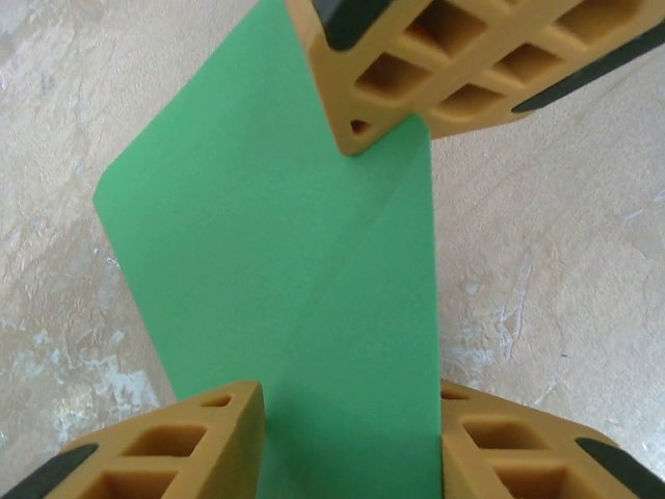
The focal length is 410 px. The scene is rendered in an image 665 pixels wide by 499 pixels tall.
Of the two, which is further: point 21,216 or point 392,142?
point 21,216

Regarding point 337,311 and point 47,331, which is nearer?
point 337,311

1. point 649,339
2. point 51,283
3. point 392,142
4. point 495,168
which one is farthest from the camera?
point 51,283

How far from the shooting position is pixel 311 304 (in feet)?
0.306

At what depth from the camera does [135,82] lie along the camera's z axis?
16.7 cm

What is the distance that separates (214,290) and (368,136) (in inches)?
2.46

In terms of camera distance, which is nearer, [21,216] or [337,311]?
[337,311]

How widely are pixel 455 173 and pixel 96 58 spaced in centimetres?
16.1

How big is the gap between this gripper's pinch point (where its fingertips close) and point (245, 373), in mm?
25

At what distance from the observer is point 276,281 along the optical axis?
101mm

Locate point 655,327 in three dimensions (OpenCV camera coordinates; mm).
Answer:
(86, 21, 106)

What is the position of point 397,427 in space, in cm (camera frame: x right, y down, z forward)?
(1.3, 3.4, 7.6)

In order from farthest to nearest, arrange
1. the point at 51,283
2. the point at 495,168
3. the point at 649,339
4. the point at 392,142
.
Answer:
1. the point at 51,283
2. the point at 495,168
3. the point at 649,339
4. the point at 392,142

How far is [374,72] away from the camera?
0.068 meters

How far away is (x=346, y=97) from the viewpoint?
0.066 metres

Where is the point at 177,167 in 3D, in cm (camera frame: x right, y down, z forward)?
(-4.7, -2.5, 12.7)

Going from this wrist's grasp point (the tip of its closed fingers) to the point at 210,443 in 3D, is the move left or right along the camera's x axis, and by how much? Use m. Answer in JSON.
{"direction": "left", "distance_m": 0.020}

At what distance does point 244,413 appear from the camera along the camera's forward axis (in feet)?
0.251

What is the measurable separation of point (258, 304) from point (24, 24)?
19.6cm

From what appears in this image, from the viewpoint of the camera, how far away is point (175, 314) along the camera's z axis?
12.4 centimetres

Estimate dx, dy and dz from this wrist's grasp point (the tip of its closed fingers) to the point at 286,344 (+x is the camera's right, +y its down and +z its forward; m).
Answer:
(-0.011, -0.011, 0.003)

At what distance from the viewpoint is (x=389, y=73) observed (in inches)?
2.64

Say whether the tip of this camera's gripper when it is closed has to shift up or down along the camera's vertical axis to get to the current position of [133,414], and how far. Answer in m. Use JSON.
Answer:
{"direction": "down", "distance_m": 0.020}

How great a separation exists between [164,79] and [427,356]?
0.498ft

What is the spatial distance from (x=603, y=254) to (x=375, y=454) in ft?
0.280

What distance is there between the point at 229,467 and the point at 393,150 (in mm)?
65

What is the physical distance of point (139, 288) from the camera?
0.135 m
